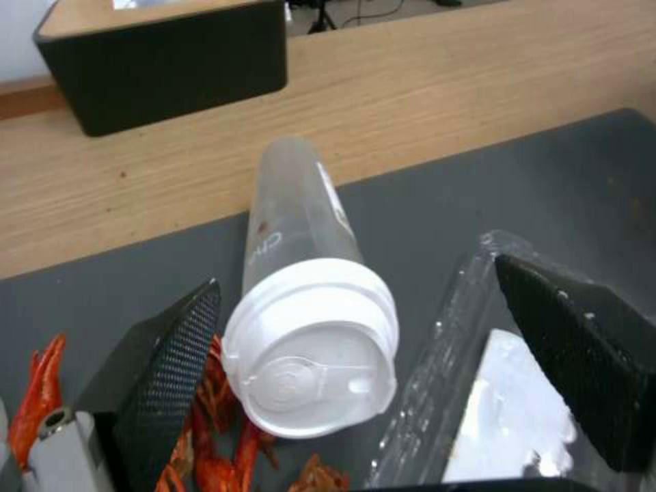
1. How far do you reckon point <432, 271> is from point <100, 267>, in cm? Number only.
27.6
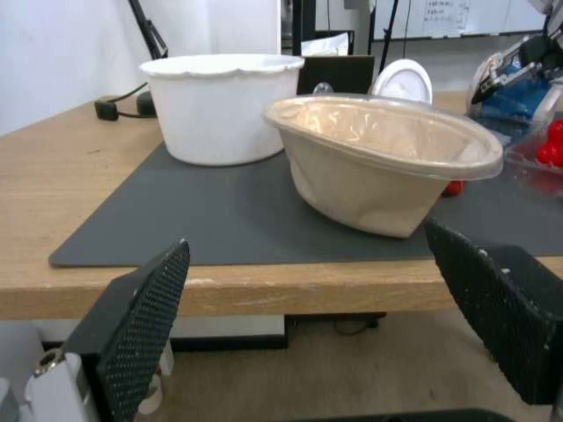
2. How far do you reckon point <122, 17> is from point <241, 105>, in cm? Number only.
62.2
